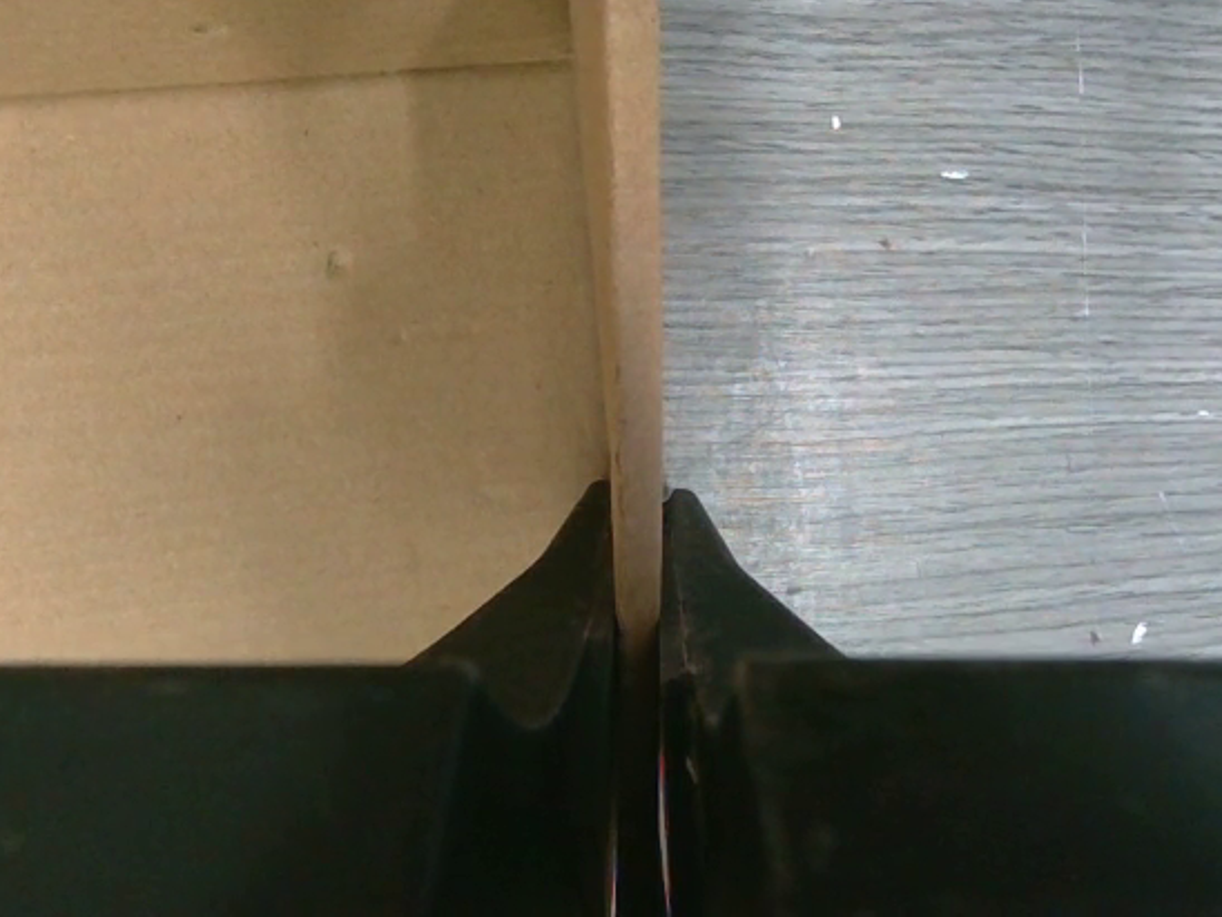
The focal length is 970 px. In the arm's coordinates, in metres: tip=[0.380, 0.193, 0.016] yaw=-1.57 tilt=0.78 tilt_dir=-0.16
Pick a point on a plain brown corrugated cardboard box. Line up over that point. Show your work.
Plain brown corrugated cardboard box: pixel (172, 192)
Spot straight below the gripper: (633, 503)
Error right in the image ≈ -0.065 m
Error up in the image ≈ 0.048 m
Image right, in the arm's axes = (cos(yaw), sin(yaw)) = (cos(-1.57), sin(-1.57)) = (0.001, -1.000)
Image up, in the arm's axes = (-sin(yaw), cos(yaw)) = (1.000, 0.001)
Move = error right × image right + error up × image up = -0.065 × (0.001, -1.000) + 0.048 × (1.000, 0.001) = (0.048, 0.065) m
Target = tip + move = (0.380, 0.193) + (0.048, 0.065) = (0.428, 0.258) m
Distance to move = √(0.048² + 0.065²) = 0.081 m
Lined up before moving (within 0.02 m)? 0.081 ≥ 0.02, so no
